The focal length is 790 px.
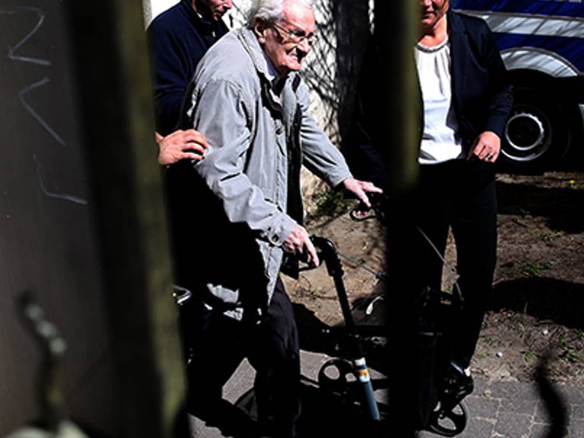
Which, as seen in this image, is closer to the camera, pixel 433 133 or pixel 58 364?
pixel 58 364

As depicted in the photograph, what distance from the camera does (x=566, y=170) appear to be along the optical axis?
8.05m

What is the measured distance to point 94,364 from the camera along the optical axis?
2388 mm

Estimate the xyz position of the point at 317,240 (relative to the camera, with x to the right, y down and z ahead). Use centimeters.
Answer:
(10, 9, 314)

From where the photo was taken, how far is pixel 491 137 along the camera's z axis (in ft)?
11.6

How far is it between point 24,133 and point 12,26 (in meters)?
0.30

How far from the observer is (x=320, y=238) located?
10.2 feet

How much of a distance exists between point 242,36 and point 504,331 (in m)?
2.54

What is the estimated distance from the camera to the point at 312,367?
4.35 meters

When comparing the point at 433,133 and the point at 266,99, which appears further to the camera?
the point at 433,133

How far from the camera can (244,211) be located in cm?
284

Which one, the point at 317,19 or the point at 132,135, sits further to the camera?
the point at 317,19

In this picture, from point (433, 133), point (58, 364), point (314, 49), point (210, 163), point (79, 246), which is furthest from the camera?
point (314, 49)

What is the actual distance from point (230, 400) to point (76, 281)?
74.1 inches

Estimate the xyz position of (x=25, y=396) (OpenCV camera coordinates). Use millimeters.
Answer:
(-892, 593, 2665)

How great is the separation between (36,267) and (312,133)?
1.57 meters

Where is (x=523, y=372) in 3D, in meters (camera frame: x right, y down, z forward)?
(1.24, 0.82, 4.16)

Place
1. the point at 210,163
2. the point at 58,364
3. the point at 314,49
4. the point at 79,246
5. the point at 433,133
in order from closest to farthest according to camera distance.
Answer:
the point at 58,364 → the point at 79,246 → the point at 210,163 → the point at 433,133 → the point at 314,49

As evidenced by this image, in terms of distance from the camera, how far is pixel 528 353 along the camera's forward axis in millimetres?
4353

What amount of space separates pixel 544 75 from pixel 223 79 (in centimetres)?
568

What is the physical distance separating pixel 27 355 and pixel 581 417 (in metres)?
2.53

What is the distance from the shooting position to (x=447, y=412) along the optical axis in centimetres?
363

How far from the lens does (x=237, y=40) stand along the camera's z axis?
3.05m
